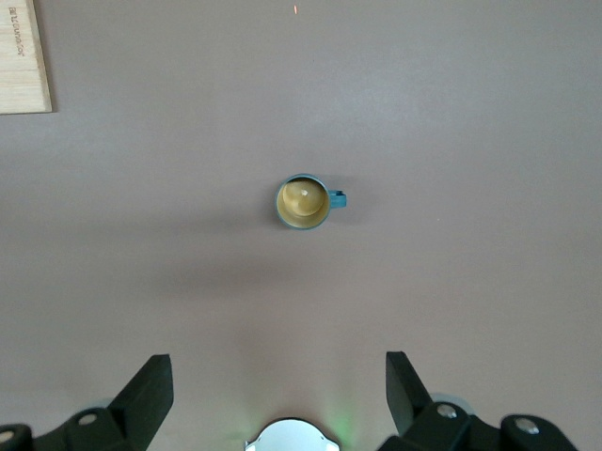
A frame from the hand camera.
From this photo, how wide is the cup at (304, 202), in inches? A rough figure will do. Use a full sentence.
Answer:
In reality, the cup at (304, 202) is 4 inches wide.
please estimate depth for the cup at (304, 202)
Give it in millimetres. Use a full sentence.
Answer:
The cup at (304, 202) has a depth from the camera of 622 millimetres.
